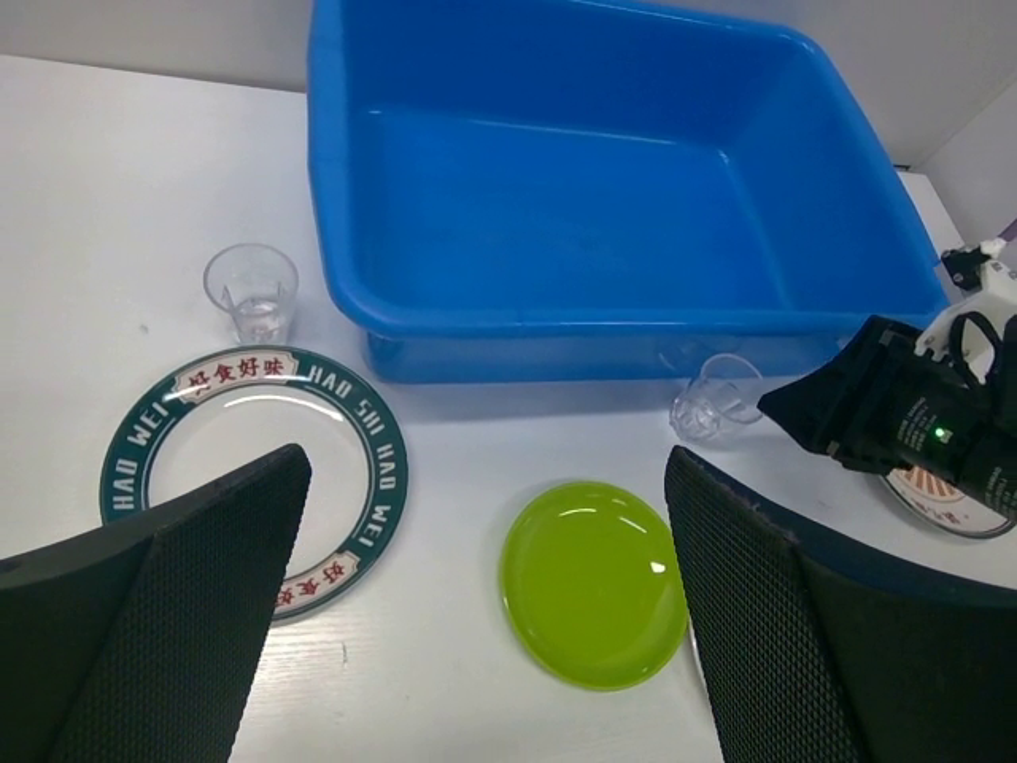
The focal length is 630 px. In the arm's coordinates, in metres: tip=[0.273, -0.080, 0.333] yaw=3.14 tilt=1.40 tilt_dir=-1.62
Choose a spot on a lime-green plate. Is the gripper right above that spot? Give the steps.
Lime-green plate: pixel (591, 580)
Spot straight below the gripper: (373, 637)
Error right in the image ≈ 0.158 m
Error up in the image ≈ 0.046 m
Image right, in the arm's axes = (cos(yaw), sin(yaw)) = (cos(3.14), sin(3.14)) = (-1.000, 0.002)
Image up, in the arm's axes = (-sin(yaw), cos(yaw)) = (-0.002, -1.000)
Move = error right × image right + error up × image up = 0.158 × (-1.000, 0.002) + 0.046 × (-0.002, -1.000) = (-0.158, -0.046) m
Target = tip + move = (0.273, -0.080) + (-0.158, -0.046) = (0.115, -0.126) m
Distance to move = √((-0.158)² + (-0.046)²) = 0.165 m
Lined up (within 0.02 m)? 0.165 ≥ 0.02, so no
